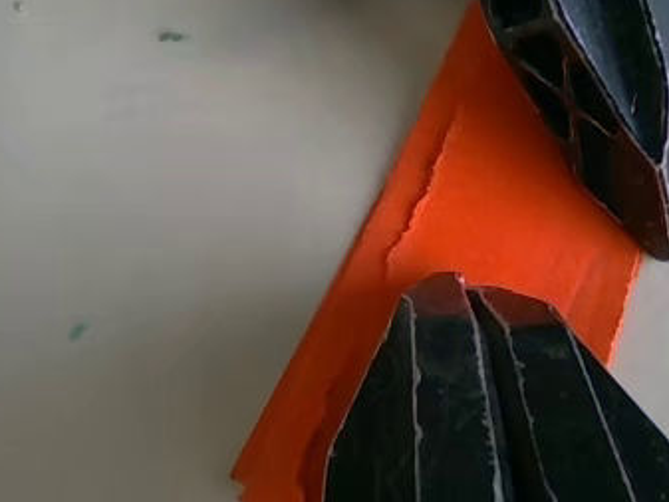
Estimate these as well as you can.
Input: Given 200 millimetres, is the surface at column 42, row 227 nearer the camera than that? Write 1 for yes and 0 for no.
Output: 1
Input: Is the separation between the surface at column 386, row 235 and the camera under 58 millimetres? Write 1 for yes and 0 for no.
Output: 0
Input: checking depth order, the surface at column 189, row 439 or the surface at column 122, row 44 nearer the camera?
Output: The surface at column 189, row 439.
Input: The surface at column 322, row 46 and the surface at column 282, row 465: which of them is farther from the lens?
Output: The surface at column 322, row 46.
Input: quick q: the surface at column 147, row 266 under 57 millimetres from the cam? Write 1 for yes and 0 for no.
Output: 0
